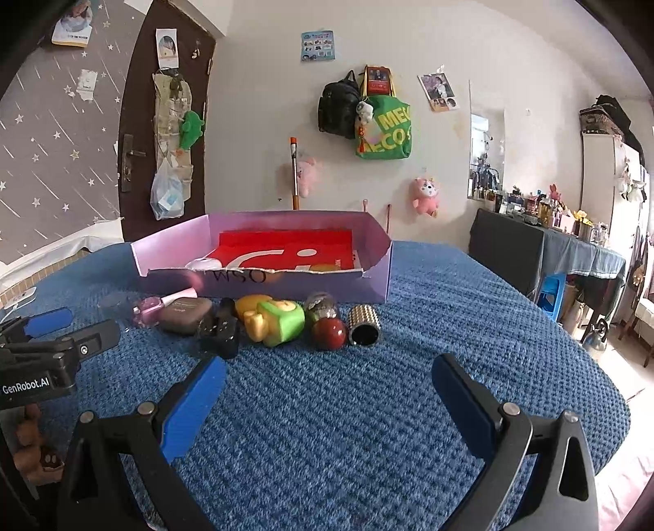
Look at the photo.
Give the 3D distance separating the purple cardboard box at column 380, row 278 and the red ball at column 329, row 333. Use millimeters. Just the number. 93
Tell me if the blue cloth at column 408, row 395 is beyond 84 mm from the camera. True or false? true
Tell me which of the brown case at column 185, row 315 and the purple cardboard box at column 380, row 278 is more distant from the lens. purple cardboard box
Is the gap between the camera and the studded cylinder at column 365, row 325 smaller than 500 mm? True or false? true
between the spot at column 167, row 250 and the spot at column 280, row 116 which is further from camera spot at column 280, row 116
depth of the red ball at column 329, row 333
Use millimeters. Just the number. 183
